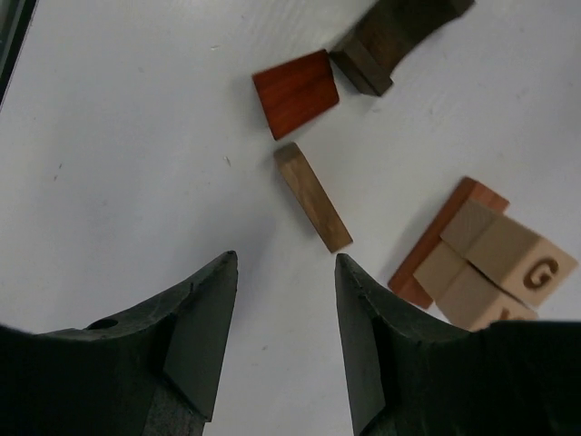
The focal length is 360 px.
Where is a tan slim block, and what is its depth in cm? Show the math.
Position in the image: (313, 197)
Opposite edges: (299, 204), (323, 190)
Span in pixels = √((323 − 299)² + (204 − 190)²) = 28 px
Real span ≈ 1.5 cm
Depth = focal length × real span / span in pixels = 360 × 1.5 / 28 = 19.3 cm
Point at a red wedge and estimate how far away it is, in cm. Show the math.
Position in the image: (295, 93)
Opposite edges: (288, 62), (309, 120)
Span in pixels = √((309 − 288)² + (120 − 62)²) = 62 px
Real span ≈ 2.8 cm
Depth = focal length × real span / span in pixels = 360 × 2.8 / 62 = 16.3 cm
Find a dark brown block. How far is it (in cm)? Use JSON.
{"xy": [398, 35], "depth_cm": 17.6}
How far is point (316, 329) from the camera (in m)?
0.254
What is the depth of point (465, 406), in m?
0.040
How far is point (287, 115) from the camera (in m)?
0.164
